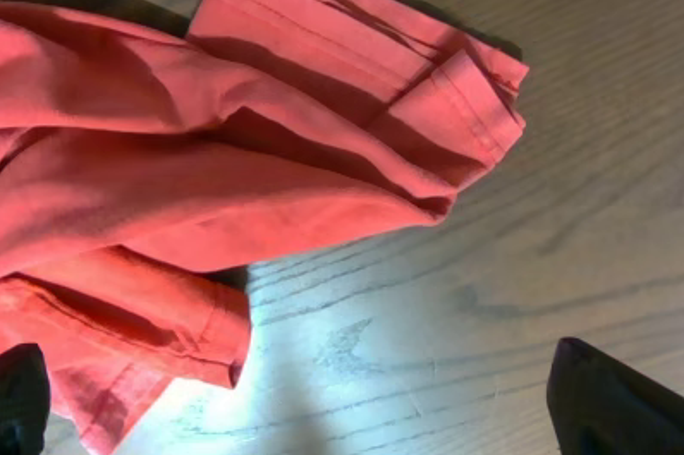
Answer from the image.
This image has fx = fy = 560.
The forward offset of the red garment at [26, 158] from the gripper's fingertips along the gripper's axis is 12 cm.
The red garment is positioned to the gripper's left.
